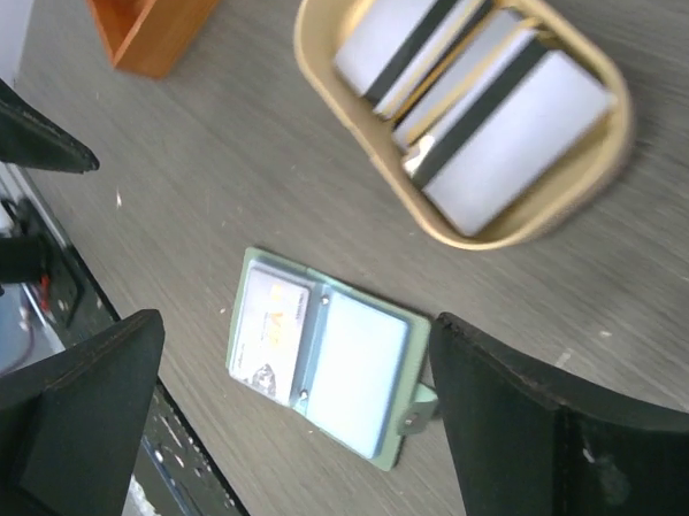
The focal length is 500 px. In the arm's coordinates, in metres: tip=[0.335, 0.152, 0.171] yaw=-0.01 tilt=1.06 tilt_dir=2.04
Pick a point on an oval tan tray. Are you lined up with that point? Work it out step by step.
Oval tan tray: pixel (506, 232)
Spot straight below the gripper: (481, 298)
Error right in the picture ≈ 0.022 m
Error up in the picture ≈ 0.033 m
Picture right, in the arm's axes = (cos(yaw), sin(yaw)) = (cos(-0.01), sin(-0.01)) = (1.000, -0.010)
Picture up, in the arm's axes = (-sin(yaw), cos(yaw)) = (0.010, 1.000)
Move = error right · picture right + error up · picture up = 0.022 · (1.000, -0.010) + 0.033 · (0.010, 1.000) = (0.022, 0.033) m
Target = tip + move = (0.335, 0.152) + (0.022, 0.033) = (0.357, 0.185) m
Distance to move = √(0.022² + 0.033²) = 0.040 m
Lined up (within 0.02 m)? 0.040 ≥ 0.02, so no
